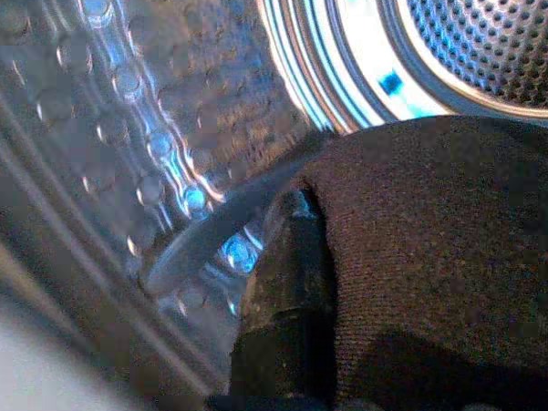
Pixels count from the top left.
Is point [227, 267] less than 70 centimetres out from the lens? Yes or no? Yes
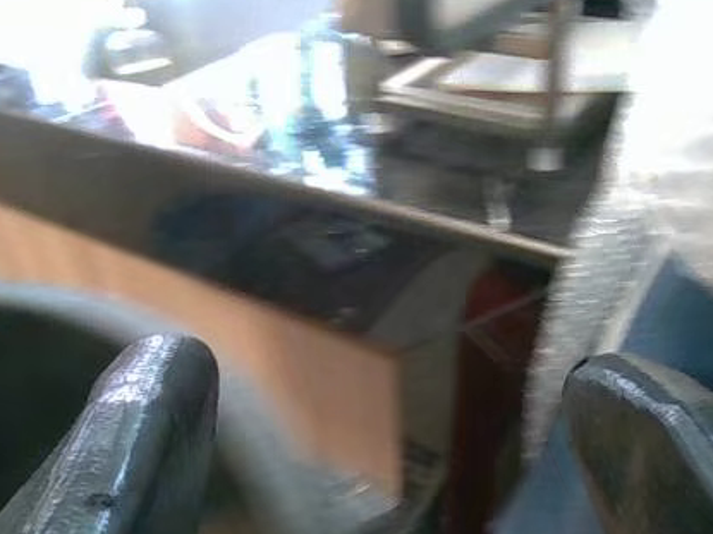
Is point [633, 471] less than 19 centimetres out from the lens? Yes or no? Yes
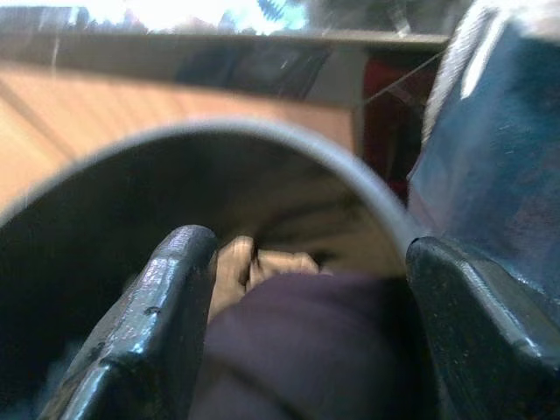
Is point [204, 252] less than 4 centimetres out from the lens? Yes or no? No
